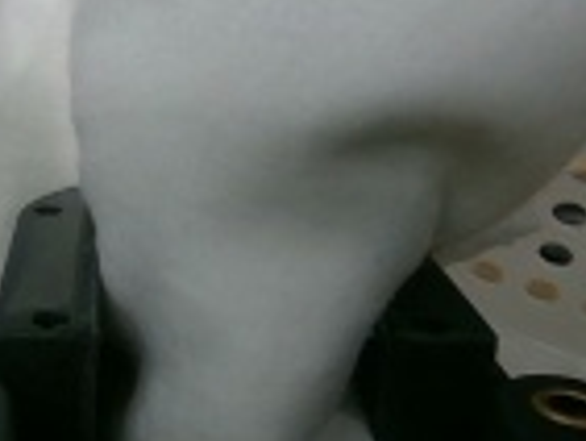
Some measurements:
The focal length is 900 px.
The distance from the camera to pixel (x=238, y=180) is 0.072 m.
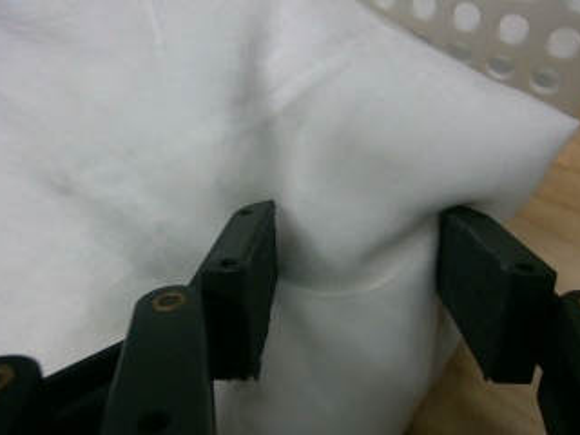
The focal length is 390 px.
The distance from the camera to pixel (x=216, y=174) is 0.135 m.
